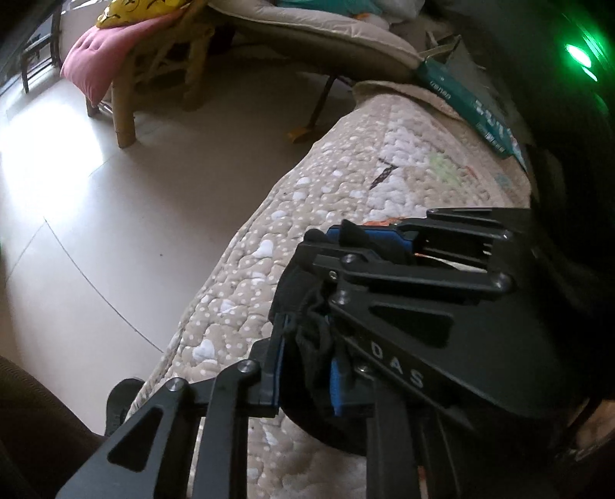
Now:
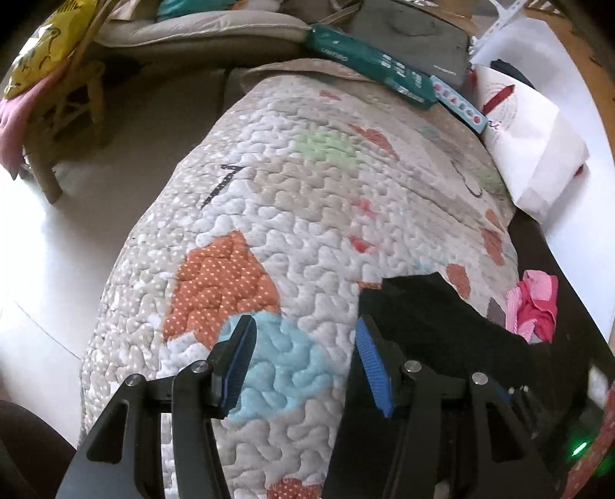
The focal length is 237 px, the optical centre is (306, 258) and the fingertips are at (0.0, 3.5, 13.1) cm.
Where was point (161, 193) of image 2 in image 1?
[308, 163]
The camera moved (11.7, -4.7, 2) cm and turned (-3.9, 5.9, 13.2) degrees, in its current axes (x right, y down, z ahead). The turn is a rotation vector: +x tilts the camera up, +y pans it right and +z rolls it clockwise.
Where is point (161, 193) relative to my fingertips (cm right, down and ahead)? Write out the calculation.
Same point in image 1: (308, 163)
Lens distortion: too large to triangulate
Estimated depth ≈ 22.9 cm
Right of the camera ≈ -16.7 cm
Down from the camera ≈ -7.5 cm
From the fingertips = (right, down, depth) − fingertips = (-16.7, -7.5, 22.9) − (0.0, 3.5, 13.1) = (-16.7, -11.0, 9.8) cm
Would closing now pinch that exact spot? no
